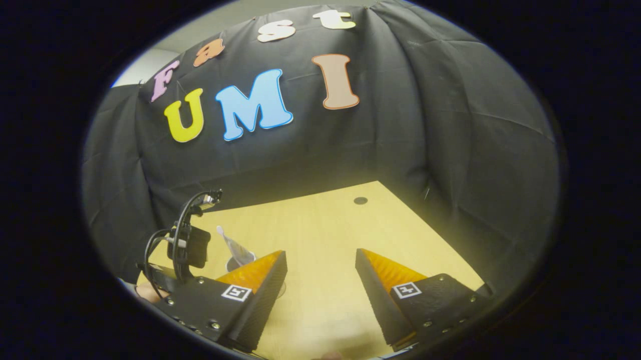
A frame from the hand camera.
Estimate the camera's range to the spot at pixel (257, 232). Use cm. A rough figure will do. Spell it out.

forty-seven centimetres

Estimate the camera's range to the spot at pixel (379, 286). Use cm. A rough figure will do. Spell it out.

eight centimetres

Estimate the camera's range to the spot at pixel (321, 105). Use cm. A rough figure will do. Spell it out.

fifty-seven centimetres

